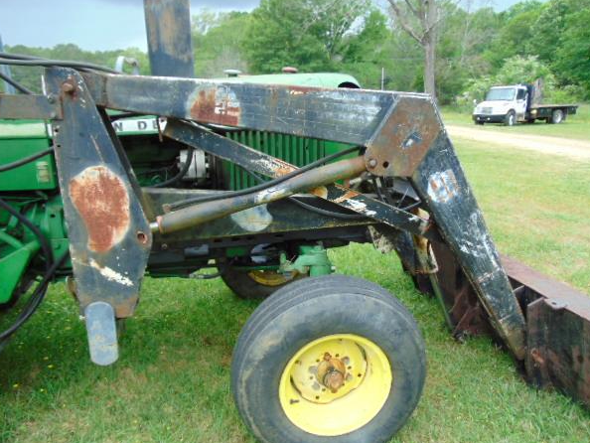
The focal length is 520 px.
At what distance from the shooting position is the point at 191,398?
105 inches

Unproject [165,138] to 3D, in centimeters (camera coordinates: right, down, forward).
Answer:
(-68, -44, 272)

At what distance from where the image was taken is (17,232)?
247 cm

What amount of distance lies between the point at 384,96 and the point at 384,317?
87cm

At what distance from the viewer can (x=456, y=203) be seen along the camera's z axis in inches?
89.1

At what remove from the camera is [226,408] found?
257 centimetres

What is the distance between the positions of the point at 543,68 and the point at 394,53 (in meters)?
17.7

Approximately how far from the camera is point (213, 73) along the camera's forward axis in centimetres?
3999

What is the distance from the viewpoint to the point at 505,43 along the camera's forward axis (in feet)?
176

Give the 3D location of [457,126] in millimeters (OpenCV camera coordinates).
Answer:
(7301, -4268, 23435)

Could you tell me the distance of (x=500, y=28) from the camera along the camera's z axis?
62743 mm

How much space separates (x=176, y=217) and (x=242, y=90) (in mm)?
564

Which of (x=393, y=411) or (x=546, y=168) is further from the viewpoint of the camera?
(x=546, y=168)

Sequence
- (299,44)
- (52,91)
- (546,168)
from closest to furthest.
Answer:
(52,91), (546,168), (299,44)

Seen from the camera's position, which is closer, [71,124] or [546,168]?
[71,124]

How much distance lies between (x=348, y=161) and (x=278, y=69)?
125 feet

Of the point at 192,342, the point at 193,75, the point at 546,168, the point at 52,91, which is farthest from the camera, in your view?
the point at 546,168

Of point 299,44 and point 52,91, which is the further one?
point 299,44

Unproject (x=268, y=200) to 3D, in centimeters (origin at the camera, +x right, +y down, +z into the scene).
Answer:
(-11, -9, 206)

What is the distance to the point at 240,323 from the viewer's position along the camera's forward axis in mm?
3502

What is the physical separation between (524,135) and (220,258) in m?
17.4

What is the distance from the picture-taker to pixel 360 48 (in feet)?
140

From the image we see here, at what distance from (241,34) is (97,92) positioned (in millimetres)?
55834
